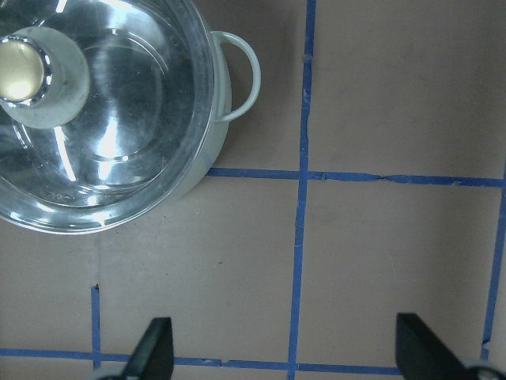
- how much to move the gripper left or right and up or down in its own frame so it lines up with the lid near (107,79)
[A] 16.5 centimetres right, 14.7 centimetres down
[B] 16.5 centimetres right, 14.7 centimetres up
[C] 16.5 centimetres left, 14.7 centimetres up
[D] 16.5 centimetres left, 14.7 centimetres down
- C
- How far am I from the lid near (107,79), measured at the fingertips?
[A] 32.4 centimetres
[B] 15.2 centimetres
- A
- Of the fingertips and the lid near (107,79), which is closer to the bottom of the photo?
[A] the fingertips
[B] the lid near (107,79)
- A
